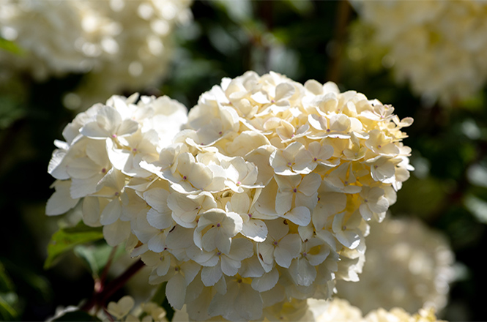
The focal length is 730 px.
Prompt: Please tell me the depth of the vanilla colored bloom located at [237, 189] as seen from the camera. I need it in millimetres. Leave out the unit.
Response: 343

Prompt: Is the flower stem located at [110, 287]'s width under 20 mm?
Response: Yep

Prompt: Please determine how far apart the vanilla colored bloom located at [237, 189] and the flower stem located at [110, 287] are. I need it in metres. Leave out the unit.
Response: 0.121

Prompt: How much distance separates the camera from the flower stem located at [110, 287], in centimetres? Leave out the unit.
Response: 41.9

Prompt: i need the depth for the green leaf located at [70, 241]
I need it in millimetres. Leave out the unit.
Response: 421

